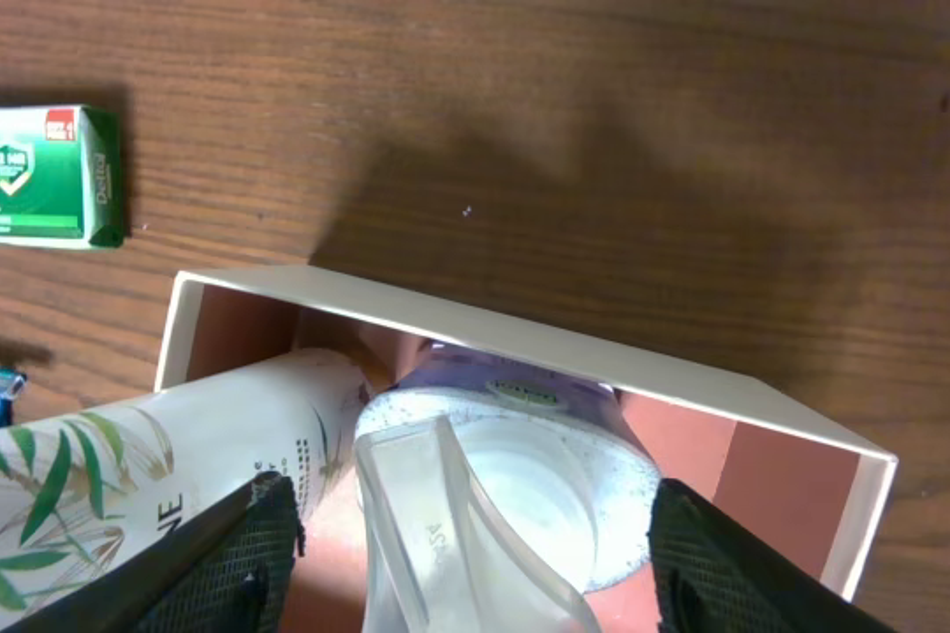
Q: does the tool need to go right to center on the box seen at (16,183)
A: No
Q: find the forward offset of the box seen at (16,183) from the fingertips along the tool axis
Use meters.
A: 0.151 m
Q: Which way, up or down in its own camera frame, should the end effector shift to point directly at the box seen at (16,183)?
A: Up
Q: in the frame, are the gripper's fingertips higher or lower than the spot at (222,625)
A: Higher
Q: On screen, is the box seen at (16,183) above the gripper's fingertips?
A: Yes
